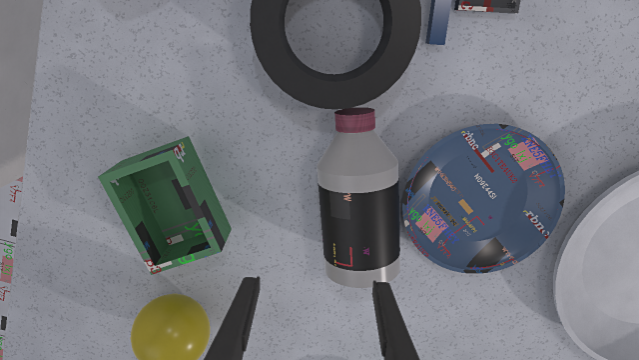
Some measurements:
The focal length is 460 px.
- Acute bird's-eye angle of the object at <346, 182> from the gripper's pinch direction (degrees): 84°
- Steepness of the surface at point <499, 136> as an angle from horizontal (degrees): 33°
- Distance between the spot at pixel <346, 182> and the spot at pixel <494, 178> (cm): 14.2 centimeters
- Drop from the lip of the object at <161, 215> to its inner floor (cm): 3.7 centimeters
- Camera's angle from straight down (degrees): 19°
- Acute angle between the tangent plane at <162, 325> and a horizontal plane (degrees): 48°
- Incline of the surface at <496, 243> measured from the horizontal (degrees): 26°
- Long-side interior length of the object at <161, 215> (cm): 7.7 centimeters
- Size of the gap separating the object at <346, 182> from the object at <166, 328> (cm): 11.6 centimeters
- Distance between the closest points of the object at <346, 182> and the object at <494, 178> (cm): 0.8 centimeters
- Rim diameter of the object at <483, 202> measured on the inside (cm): 12.6 centimeters
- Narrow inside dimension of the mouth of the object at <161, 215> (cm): 5.0 centimeters
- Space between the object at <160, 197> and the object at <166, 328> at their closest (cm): 3.1 centimeters
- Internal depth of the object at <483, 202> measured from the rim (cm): 1.3 centimeters
